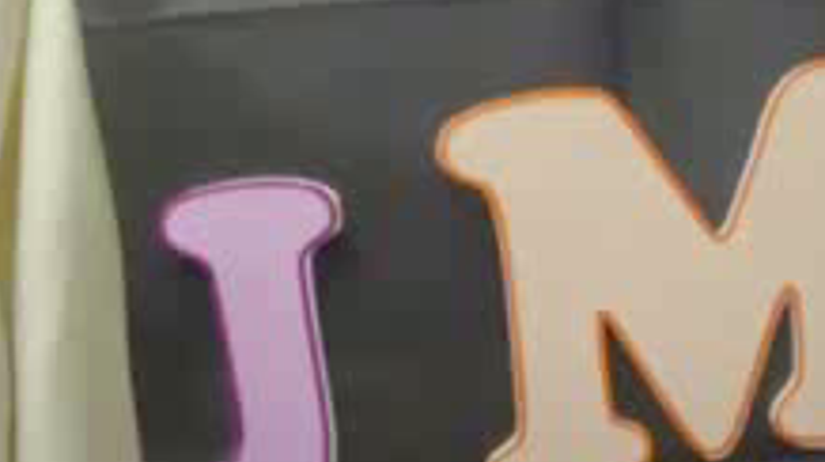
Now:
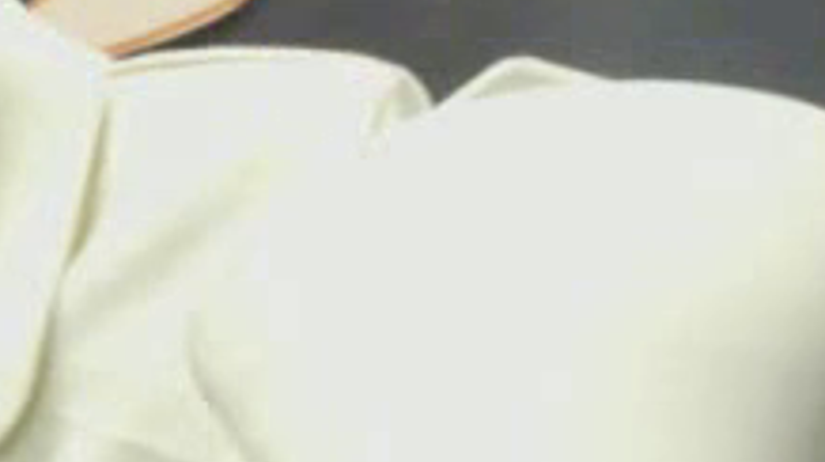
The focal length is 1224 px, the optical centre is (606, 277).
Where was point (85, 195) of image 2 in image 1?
out of view
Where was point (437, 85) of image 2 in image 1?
out of view
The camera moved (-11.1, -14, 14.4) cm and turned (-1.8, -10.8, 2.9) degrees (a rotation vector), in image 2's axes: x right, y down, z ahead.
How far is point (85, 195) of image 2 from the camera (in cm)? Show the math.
Match in image 1: out of view, so can't triangulate
Depth by eye ≈ 31.9 cm
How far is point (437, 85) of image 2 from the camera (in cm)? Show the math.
Match in image 1: out of view, so can't triangulate
Depth by eye ≈ 72.5 cm
